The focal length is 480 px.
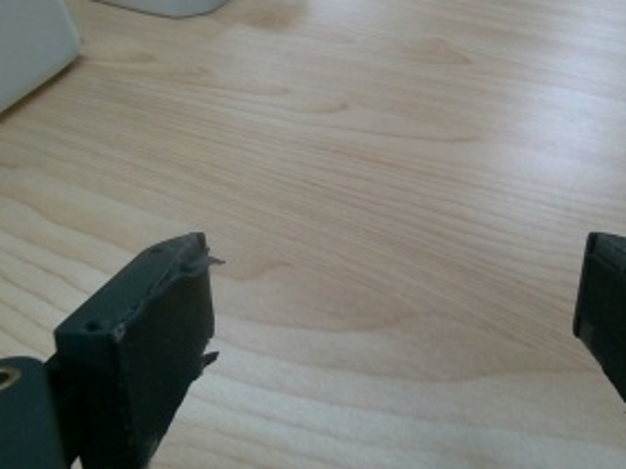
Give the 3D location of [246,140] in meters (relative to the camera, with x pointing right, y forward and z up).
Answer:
(-0.030, 0.223, 0.043)

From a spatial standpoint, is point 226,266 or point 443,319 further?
point 226,266

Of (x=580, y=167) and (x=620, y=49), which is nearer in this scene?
(x=580, y=167)

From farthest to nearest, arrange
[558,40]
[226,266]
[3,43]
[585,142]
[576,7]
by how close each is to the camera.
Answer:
[576,7] → [558,40] → [3,43] → [585,142] → [226,266]

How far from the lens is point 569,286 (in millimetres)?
162

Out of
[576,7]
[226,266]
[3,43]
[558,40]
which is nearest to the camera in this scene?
[226,266]

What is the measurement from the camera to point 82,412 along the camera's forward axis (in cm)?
6.8

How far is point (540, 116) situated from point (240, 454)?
0.194m

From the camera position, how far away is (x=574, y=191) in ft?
0.622

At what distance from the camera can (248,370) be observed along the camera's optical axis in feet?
0.504

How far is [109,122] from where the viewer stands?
238 mm

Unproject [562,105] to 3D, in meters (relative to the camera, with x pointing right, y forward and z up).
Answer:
(0.122, 0.224, 0.063)

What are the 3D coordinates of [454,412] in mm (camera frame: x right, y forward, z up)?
(42, 139, -53)

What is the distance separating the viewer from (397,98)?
235 millimetres

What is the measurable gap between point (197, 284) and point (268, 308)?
81mm

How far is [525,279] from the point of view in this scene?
16.5 cm

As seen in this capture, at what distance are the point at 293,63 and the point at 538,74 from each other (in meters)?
0.130

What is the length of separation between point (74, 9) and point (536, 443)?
1.128 ft

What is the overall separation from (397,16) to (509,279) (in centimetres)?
19.1

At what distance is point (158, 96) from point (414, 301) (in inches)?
6.67

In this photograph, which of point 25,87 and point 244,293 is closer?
point 244,293

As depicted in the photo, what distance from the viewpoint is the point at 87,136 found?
233mm

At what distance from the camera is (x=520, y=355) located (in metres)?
0.148
